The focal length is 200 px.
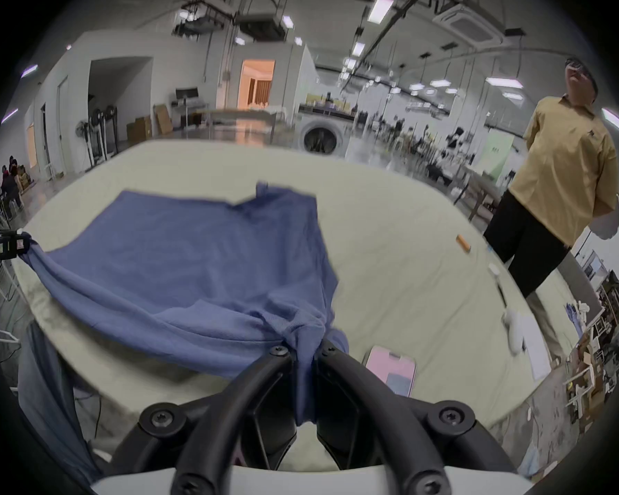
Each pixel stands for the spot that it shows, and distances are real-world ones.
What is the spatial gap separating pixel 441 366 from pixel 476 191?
2105 millimetres

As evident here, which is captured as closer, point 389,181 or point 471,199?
point 389,181

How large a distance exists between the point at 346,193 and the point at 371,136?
7.581 metres

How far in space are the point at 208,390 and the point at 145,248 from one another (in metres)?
0.291

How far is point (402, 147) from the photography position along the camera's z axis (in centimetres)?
671.0

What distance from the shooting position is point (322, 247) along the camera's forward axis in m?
0.365

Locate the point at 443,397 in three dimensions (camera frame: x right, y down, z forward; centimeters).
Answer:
(20.5, 22.7, 19.3)

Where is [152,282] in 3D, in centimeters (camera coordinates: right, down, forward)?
(-25.9, 5.6, 25.3)

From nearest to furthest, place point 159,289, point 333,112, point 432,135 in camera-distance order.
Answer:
1. point 159,289
2. point 333,112
3. point 432,135

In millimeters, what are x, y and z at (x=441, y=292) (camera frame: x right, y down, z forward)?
(287, 96, 358)

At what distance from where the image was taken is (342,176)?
0.751m

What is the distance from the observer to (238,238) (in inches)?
14.15

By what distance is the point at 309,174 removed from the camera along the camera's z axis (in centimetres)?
69.5

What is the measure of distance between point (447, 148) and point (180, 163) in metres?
5.086

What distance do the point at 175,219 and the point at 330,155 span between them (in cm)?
191.0

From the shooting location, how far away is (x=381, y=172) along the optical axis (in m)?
0.947

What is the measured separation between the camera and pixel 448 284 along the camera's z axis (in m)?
0.382

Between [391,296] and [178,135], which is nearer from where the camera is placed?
[391,296]

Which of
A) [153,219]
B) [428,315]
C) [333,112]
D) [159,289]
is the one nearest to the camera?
[159,289]

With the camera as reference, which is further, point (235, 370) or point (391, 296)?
point (391, 296)

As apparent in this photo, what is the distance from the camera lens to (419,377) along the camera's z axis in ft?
0.718

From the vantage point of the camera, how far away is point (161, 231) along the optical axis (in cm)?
33.8

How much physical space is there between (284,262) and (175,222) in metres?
0.266
